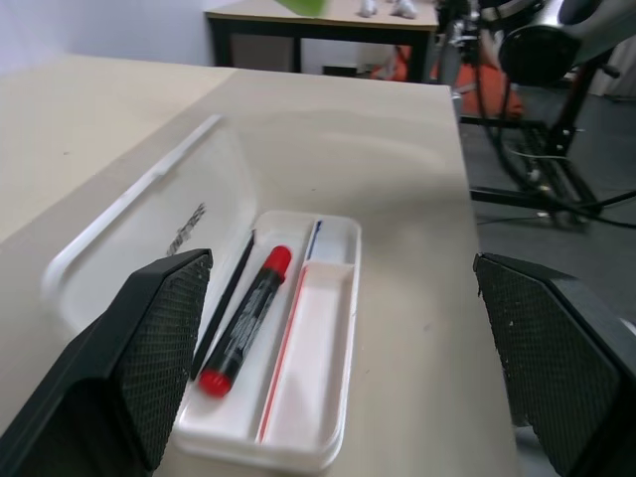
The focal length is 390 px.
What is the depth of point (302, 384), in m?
0.226
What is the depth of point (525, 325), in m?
0.078
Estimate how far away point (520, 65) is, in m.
0.308
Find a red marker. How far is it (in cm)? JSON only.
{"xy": [220, 373], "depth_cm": 20.4}
